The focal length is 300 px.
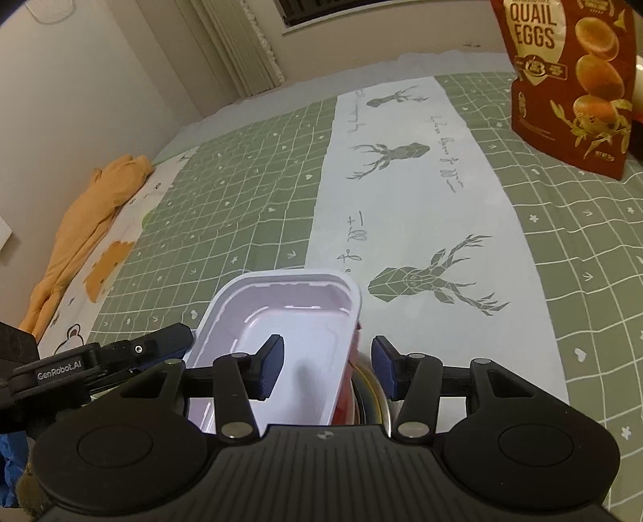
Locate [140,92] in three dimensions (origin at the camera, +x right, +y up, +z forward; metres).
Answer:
(-0.988, 0.962, 1.160)

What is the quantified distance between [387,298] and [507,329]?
0.141 meters

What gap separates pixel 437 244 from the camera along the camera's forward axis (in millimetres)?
358

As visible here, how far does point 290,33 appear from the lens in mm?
1544

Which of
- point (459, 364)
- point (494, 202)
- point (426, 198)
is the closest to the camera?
point (459, 364)

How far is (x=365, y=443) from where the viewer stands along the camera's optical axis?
50 mm

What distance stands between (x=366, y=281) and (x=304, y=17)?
2035mm

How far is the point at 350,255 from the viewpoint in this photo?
0.397 m

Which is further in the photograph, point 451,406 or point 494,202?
point 494,202

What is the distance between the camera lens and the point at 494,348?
0.839 ft

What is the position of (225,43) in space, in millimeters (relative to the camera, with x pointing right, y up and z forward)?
(-698, 1593, 1553)

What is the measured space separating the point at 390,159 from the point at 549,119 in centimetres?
30.8

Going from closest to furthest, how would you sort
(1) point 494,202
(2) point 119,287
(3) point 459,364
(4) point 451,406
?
1. (4) point 451,406
2. (3) point 459,364
3. (1) point 494,202
4. (2) point 119,287

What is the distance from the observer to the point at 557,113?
0.327 metres

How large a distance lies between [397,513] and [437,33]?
2155mm

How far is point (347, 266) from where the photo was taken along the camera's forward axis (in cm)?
38.7

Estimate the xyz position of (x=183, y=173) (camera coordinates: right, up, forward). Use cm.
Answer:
(-45.5, 31.7, 84.9)

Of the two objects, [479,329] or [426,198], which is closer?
[479,329]

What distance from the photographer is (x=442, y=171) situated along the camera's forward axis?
441mm

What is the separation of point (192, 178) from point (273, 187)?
1.233 feet

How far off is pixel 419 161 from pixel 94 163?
1.361 metres

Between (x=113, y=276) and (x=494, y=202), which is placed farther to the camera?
(x=113, y=276)

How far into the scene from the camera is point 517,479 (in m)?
0.035
